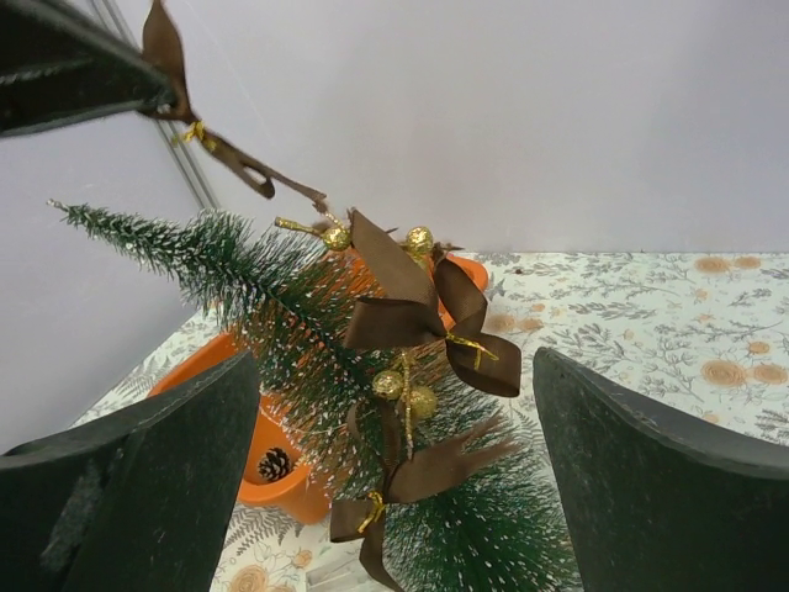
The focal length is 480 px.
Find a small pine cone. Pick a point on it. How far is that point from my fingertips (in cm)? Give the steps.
Where the fingertips would meet: pixel (393, 364), depth ~ 14.9 cm
Small pine cone: pixel (275, 463), depth ~ 53.2 cm
Ahead = object depth - fingertip depth = 53.2 - 14.9 = 38.3 cm
Right of the fingertips ~ -13.5 cm
Down from the fingertips ~ 15.9 cm
Straight-line distance = sqrt(ahead**2 + right**2 + down**2) = sqrt(38.3**2 + (-13.5)**2 + 15.9**2) = 43.6 cm
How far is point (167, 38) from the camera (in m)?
0.239
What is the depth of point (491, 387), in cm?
21.9
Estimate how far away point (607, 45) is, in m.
0.563
